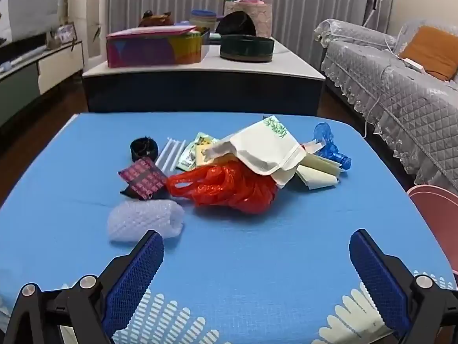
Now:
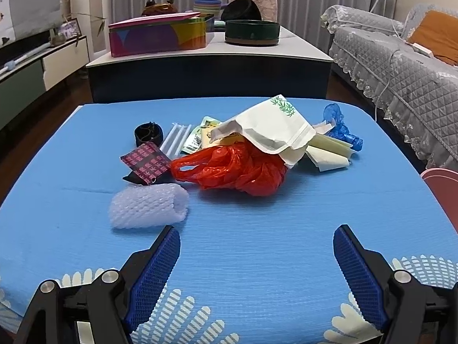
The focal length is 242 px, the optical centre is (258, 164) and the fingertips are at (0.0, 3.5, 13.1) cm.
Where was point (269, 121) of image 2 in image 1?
[262, 143]
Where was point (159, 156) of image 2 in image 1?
[155, 172]
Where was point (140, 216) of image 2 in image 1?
[138, 231]
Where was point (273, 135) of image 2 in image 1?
[266, 157]
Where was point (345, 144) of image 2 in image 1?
[334, 163]
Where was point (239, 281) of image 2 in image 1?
[233, 295]
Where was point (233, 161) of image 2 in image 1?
[227, 180]
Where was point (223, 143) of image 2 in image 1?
[218, 162]
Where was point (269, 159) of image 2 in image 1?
[261, 179]
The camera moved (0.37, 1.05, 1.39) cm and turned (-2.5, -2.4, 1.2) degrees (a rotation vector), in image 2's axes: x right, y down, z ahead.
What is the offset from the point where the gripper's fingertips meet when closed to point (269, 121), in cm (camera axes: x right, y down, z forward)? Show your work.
Match in image 1: (262, 143)
Lens distortion: small
Corrected for the turn = (262, 143) rotated by (2.5, 2.4, -1.2) degrees = (272, 132)
Parallax in y = 132 - 121 = 11 px
Pixels from centre = 132 - 164 = -32 px
Depth = (focal length * move down - pixels from centre * move ahead) / parallax = (242 * 1.05 - (-32) * 1.39) / 11 = (254.1 - (-44.48)) / 11 = 298.58 / 11 = 27.1 cm
Right of the camera = (x - centre x) * depth / focal length = (269 - 258) * 27.1 / 242 = 1.2 cm
Down from the camera = (y - centre y) * depth / focal length = (121 - 164) * 27.1 / 242 = -4.8 cm
From the fingertips = (right, down, depth) - fingertips = (1.2, -4.8, 27.1) - (0.0, 3.5, 13.1) = (1.2, -8.3, 14.0) cm
Between the fingers? no
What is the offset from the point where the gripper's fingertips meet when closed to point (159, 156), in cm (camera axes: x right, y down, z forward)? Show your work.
Match in image 1: (155, 172)
Lens distortion: small
Corrected for the turn = (155, 172) rotated by (2.5, 2.4, -1.2) degrees = (167, 163)
Parallax in x = 167 - 159 = 8 px, too small to triangulate
Depth ≈ 29.2 cm
Right of the camera ≈ -12.7 cm
Down from the camera ≈ -1.0 cm
From the fingertips = (right, down, depth) - fingertips = (-12.7, -1.0, 29.2) - (0.0, 3.5, 13.1) = (-12.7, -4.5, 16.1) cm
Between the fingers? no
